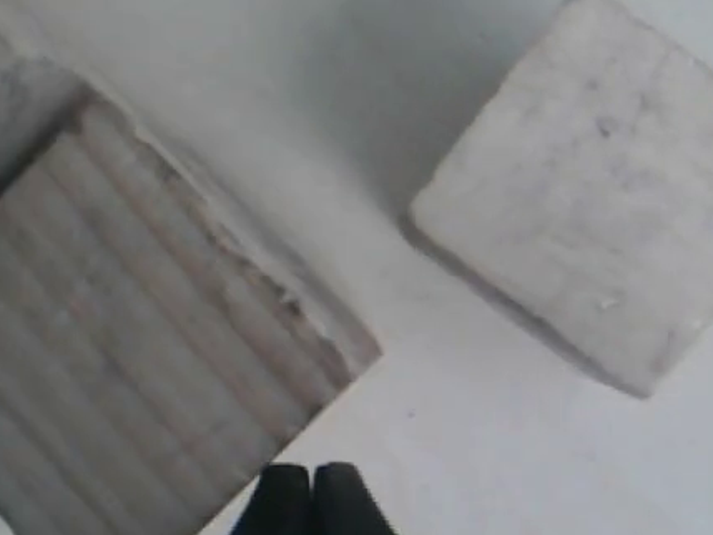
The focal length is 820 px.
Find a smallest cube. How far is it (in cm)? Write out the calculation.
Position in the image: (620, 206)
Opposite edges: (526, 310), (710, 72)
Apparent size = sqrt((710 - 526)^2 + (310 - 72)^2) = 301 px
True size ≈ 3.8 cm
Distance = focal length * true size / apparent size = 820 * 3.8 / 301 = 10.4 cm
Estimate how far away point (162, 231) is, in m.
0.107
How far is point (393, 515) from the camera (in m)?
0.151
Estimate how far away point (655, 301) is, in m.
0.106
